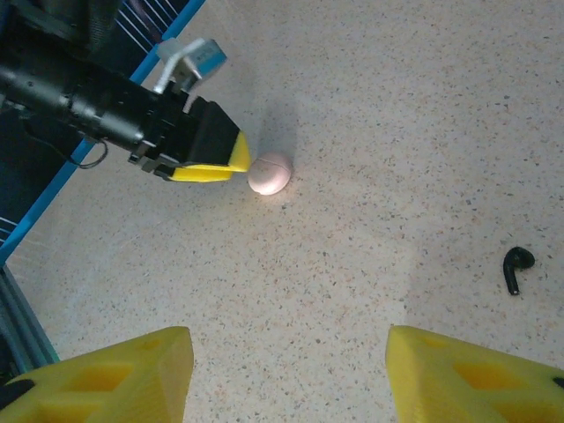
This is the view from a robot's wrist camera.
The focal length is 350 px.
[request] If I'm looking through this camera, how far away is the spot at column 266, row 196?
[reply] 37.3 cm.
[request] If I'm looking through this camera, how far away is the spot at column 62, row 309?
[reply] 45.0 cm.
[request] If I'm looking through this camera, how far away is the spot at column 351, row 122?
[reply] 36.5 cm.
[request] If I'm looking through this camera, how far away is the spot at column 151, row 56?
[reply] 71.7 cm.
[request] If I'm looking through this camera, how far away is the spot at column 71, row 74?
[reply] 25.8 cm.
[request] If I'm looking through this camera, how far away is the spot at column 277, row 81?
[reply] 45.8 cm.
